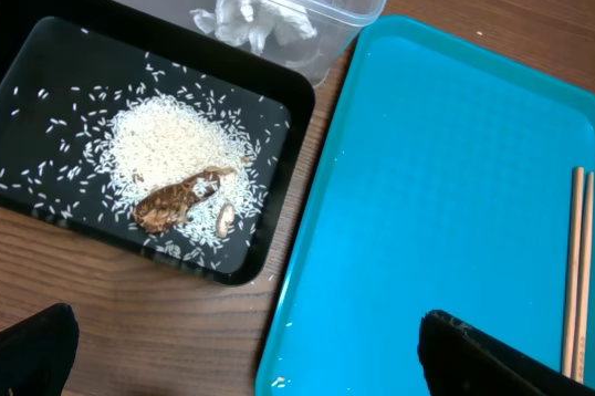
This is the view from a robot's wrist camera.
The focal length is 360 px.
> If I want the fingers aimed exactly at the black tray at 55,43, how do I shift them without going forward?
17.3 centimetres to the left and 5.6 centimetres up.
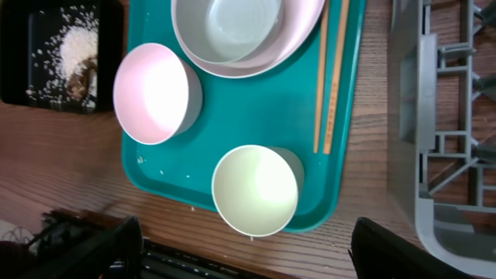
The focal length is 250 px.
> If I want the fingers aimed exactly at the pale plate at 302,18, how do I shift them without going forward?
5.6 centimetres to the right and 7.7 centimetres up.
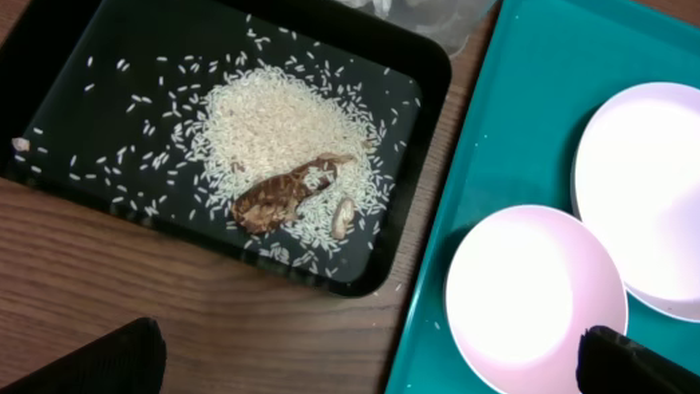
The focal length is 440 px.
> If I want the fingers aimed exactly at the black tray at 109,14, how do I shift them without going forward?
19.2 centimetres to the left and 4.9 centimetres up.
